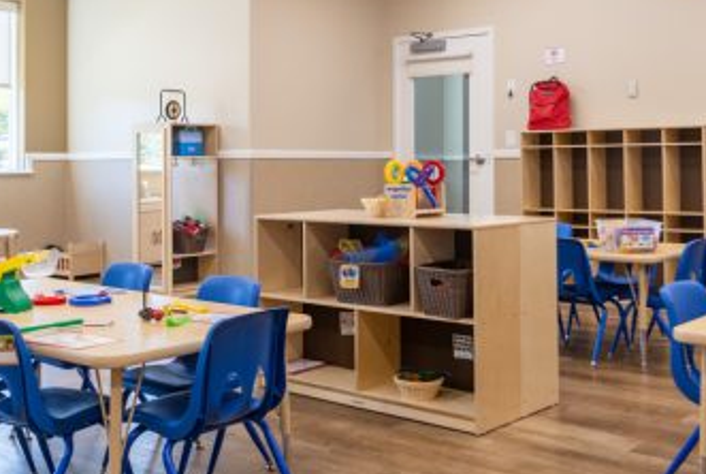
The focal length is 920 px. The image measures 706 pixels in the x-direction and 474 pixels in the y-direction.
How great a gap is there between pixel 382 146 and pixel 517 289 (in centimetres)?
474

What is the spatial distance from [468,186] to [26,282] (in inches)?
193

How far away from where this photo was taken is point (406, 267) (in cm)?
475

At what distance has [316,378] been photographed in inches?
199

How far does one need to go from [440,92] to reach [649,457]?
5.27 meters

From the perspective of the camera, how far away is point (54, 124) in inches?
370

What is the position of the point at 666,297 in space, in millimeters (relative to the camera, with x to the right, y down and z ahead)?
(1160, 223, 3403)

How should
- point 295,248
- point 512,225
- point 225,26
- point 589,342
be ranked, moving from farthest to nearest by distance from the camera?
1. point 225,26
2. point 589,342
3. point 295,248
4. point 512,225

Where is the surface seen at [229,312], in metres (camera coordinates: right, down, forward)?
(-0.48, 0.29, 3.64)

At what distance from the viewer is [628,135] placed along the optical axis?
7371 millimetres

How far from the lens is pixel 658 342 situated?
628cm

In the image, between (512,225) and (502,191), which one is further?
(502,191)

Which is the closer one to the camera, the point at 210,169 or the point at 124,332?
the point at 124,332

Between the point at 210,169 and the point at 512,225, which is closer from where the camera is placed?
the point at 512,225

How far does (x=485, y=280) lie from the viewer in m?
4.26

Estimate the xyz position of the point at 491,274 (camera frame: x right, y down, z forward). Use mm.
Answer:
(647, 171, 4300)

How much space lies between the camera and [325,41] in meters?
8.40

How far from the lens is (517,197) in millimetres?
8158

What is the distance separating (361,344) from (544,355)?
3.07 feet

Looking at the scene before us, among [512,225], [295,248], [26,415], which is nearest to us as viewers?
[26,415]

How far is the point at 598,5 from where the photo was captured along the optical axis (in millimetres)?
7633

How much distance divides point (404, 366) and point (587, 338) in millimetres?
1984

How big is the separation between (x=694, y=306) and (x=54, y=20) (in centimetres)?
763
